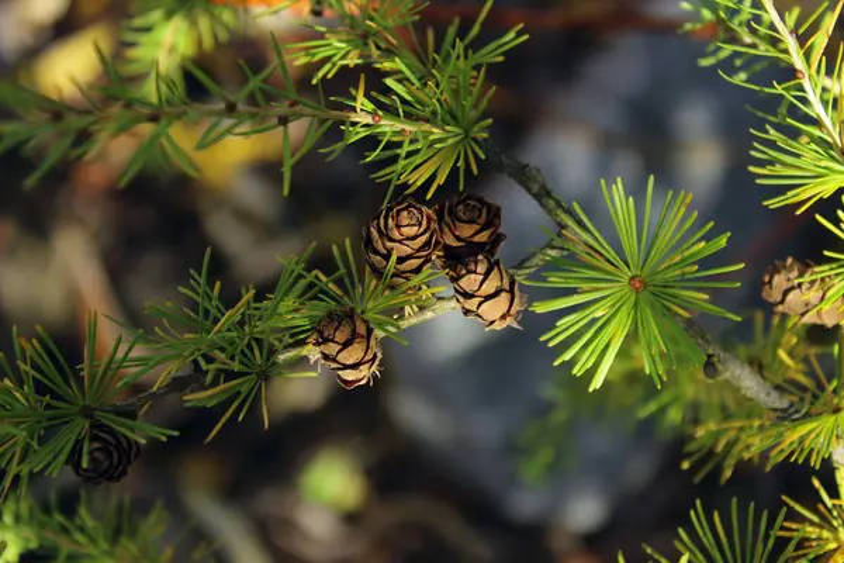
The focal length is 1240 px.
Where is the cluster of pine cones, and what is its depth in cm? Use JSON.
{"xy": [415, 251], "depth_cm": 25.1}
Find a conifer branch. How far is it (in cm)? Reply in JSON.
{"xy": [291, 353], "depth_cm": 25.0}
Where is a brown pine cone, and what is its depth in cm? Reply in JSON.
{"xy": [401, 239], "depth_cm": 24.9}
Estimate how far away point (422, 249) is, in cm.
25.2
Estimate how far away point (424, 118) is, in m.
0.252
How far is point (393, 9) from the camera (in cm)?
28.9
